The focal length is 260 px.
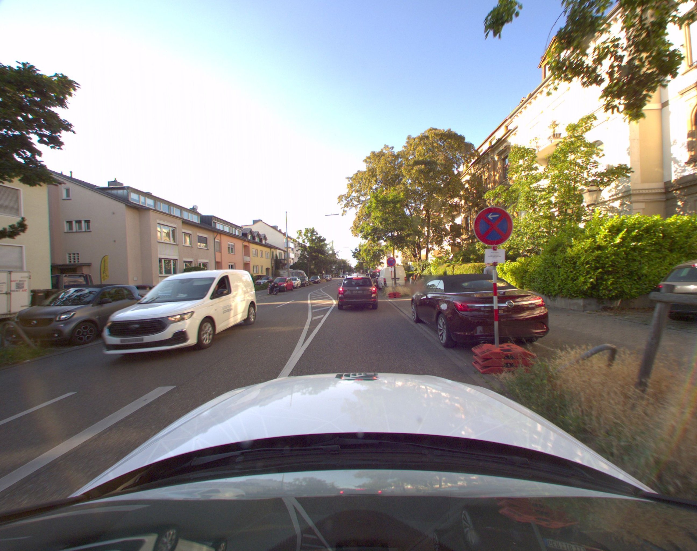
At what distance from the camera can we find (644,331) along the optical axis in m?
2.35

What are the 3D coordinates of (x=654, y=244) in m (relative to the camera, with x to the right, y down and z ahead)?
(8.67, -0.84, 7.52)

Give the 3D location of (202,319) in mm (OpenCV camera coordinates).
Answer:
(-3307, 978, 5701)

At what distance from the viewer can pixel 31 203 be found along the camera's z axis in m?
15.2

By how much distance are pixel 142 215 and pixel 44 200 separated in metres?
6.79

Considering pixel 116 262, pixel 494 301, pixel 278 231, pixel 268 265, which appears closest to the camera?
pixel 494 301

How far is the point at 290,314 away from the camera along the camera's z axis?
10139 millimetres

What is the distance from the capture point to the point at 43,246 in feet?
51.4

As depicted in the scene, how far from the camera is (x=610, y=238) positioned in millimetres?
7603

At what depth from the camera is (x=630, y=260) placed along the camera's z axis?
7529mm

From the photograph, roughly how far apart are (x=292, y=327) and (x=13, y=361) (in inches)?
226

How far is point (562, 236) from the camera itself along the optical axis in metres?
8.72

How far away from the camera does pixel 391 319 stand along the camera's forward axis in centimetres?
856

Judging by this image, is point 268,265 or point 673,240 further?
point 268,265

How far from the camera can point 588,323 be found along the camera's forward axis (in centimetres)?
647

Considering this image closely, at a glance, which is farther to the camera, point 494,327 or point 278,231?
point 278,231

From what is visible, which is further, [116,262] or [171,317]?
[116,262]

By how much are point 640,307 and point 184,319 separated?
40.7ft

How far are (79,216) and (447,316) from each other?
1169 inches

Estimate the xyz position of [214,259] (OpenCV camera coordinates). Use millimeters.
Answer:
(-18377, -1842, 34446)

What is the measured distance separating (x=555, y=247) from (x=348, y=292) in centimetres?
733

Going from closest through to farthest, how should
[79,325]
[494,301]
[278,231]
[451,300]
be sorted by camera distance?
[494,301]
[451,300]
[79,325]
[278,231]

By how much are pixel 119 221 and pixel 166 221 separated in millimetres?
3674
